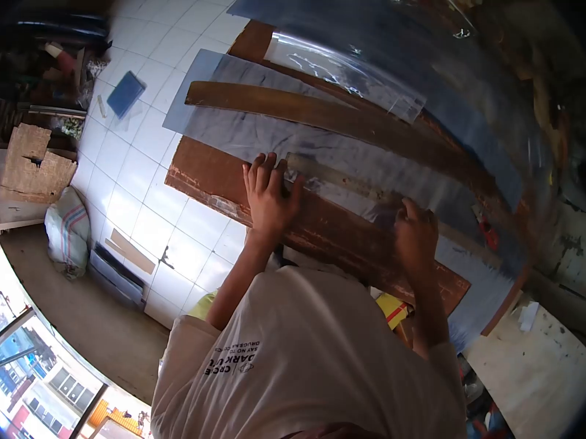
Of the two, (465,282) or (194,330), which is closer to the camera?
(194,330)

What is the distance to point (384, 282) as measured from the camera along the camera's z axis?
0.492 meters

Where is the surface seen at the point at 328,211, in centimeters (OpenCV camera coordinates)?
(7.1, -1.7, 44.5)

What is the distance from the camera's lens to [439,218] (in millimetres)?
431

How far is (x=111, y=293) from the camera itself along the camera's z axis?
154.6 centimetres

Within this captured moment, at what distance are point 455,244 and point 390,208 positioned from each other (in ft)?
0.719

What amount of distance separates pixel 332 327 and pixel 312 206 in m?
0.253

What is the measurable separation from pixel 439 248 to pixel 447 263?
0.234 ft

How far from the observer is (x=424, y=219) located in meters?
0.355

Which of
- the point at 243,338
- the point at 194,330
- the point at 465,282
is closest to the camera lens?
the point at 243,338

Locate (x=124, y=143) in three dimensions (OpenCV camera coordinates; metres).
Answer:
(-1.294, -0.601, 1.326)

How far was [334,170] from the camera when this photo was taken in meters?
0.415

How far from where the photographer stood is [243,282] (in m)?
0.385

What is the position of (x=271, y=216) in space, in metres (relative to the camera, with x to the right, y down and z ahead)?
(-0.037, -0.005, 0.386)

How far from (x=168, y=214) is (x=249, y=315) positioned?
4.870ft

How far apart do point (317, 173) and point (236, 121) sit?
0.185 metres

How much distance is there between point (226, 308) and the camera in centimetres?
35.8

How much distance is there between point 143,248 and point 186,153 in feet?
4.973

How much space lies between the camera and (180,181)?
1.404ft

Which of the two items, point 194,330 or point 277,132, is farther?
point 277,132

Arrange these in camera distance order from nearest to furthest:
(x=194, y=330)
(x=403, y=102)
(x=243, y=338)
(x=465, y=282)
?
(x=243, y=338) → (x=194, y=330) → (x=403, y=102) → (x=465, y=282)

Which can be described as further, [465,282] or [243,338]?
[465,282]

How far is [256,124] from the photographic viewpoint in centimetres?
39.6
